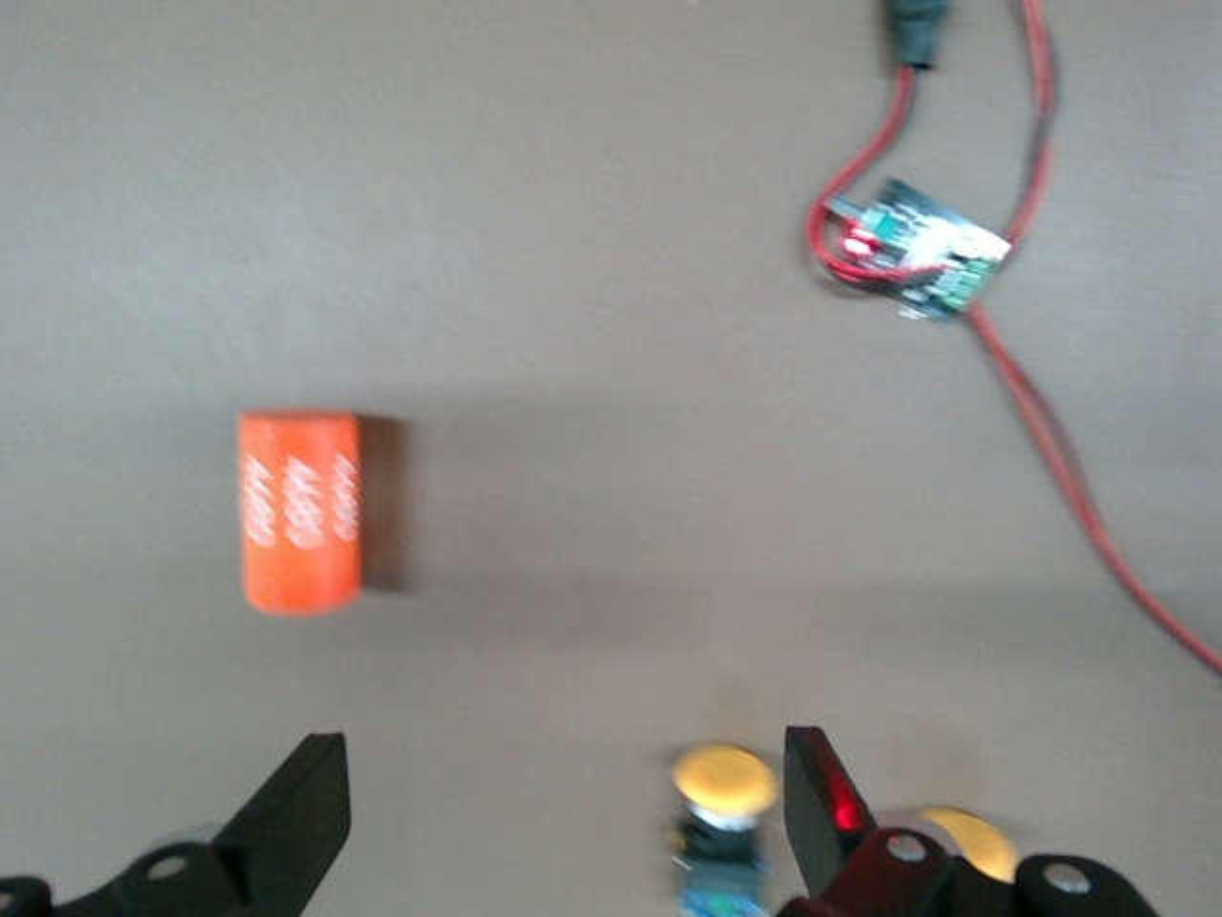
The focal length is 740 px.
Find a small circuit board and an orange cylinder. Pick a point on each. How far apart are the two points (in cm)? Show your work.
Small circuit board: pixel (905, 230), depth ≈ 27.4 cm
Orange cylinder: pixel (298, 457), depth ≈ 29.3 cm
Gap across the image ≈ 24.9 cm
Depth gap = 29.3 - 27.4 = 1.9 cm
Straight-line distance = √(gap across the image² + depth gap²) = √(24.9² + 1.9²) = 25.0 cm
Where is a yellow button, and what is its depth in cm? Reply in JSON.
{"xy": [728, 782], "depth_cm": 31.0}
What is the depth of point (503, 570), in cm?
33.2
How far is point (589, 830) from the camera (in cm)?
34.7
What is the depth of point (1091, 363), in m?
0.282
